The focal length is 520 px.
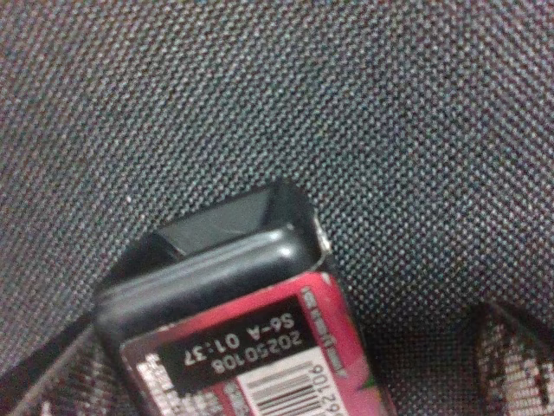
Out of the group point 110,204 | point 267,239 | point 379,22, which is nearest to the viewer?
point 267,239

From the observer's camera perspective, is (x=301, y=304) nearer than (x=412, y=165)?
Yes

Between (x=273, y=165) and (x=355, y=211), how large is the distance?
0.072ft

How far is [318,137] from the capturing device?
0.383 feet

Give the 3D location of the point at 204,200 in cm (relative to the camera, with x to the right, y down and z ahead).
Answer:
(-1.7, -0.3, 12.5)

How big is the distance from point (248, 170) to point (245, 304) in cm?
4.5

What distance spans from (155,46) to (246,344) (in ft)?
0.226

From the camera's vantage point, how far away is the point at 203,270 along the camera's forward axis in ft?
0.275

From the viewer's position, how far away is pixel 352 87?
0.112 m

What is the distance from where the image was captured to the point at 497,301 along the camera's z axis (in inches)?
4.84

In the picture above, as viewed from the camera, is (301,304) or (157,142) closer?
(301,304)

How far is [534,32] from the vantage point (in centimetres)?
10.5

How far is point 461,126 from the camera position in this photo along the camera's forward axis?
0.367ft

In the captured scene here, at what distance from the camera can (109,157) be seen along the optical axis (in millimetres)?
125

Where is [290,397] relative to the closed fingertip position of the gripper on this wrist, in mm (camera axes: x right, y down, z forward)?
(-2, 0, -32)

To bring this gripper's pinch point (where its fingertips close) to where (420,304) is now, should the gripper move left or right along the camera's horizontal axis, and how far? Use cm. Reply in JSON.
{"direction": "right", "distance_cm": 3.0}

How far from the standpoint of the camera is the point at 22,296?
139mm

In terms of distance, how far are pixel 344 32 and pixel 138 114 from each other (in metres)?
0.050

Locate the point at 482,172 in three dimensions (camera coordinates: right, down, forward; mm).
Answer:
(45, -8, 114)

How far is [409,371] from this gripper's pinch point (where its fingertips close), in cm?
3.3

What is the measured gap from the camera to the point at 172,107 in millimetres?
119

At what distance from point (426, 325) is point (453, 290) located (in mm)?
11

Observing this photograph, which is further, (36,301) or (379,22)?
(36,301)

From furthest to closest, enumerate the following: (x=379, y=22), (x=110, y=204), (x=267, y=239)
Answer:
(x=110, y=204), (x=379, y=22), (x=267, y=239)

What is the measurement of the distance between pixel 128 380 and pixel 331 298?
0.037m

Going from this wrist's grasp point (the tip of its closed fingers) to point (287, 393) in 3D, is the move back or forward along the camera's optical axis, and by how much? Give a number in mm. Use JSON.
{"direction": "back", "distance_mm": 32}

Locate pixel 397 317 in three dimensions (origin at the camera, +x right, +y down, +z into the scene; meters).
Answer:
(0.030, 0.026, 0.128)
